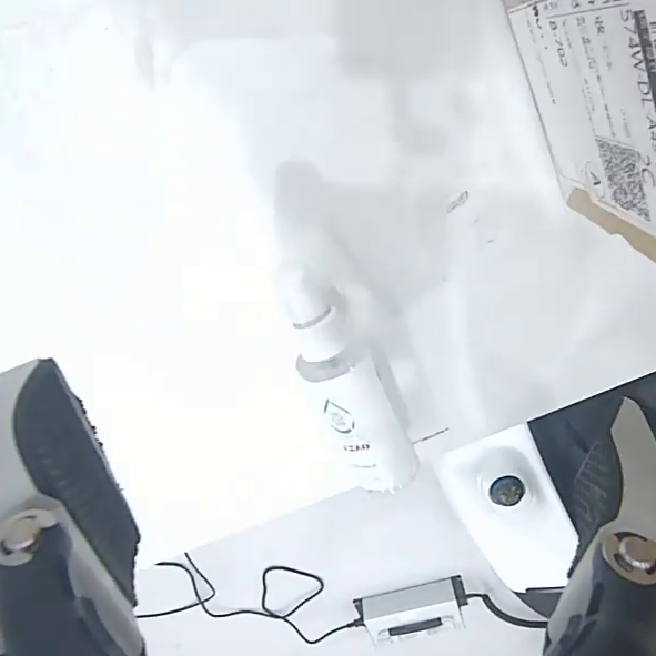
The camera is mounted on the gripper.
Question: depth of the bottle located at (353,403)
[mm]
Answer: 274 mm

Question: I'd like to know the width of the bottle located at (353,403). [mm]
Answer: 37 mm

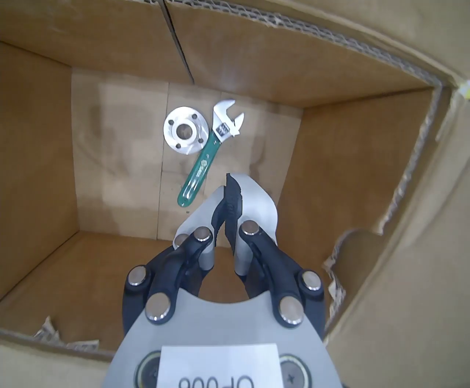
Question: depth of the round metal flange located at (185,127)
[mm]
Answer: 220 mm

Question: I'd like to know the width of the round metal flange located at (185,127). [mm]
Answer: 55 mm

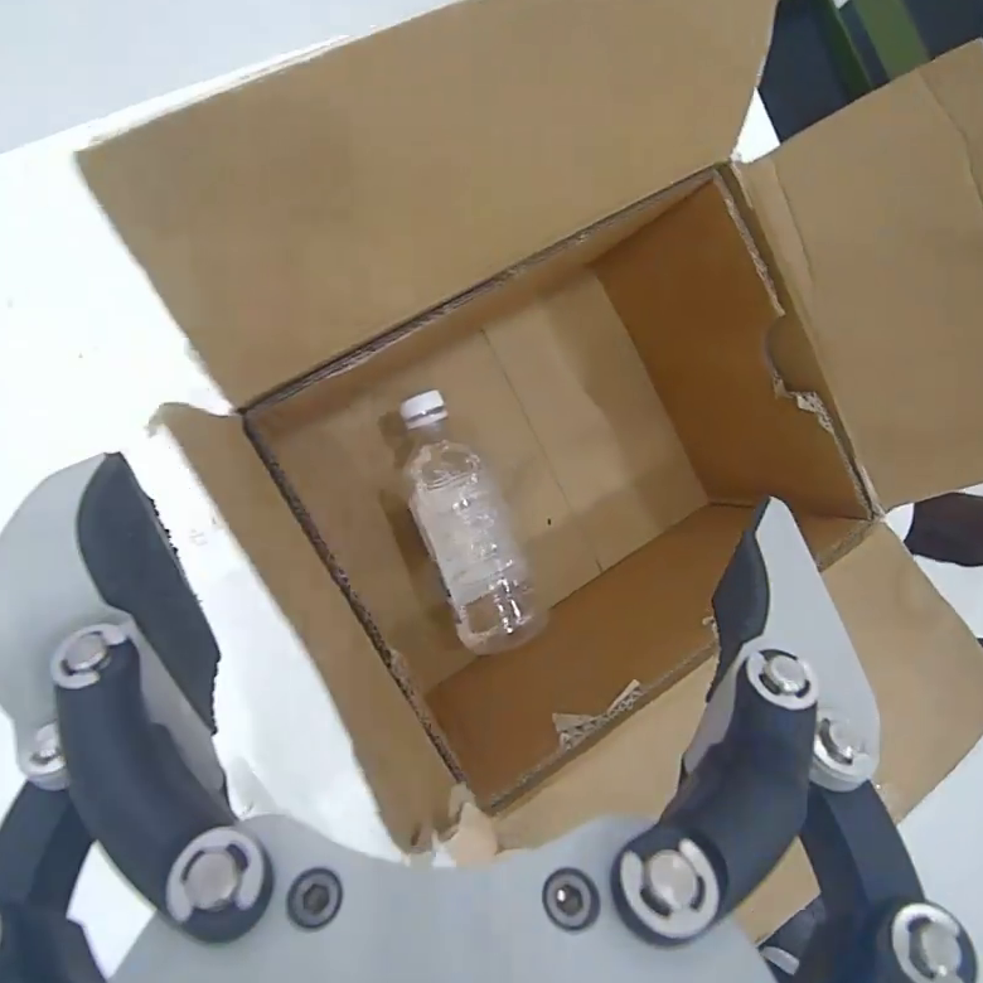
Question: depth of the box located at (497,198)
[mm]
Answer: 262 mm

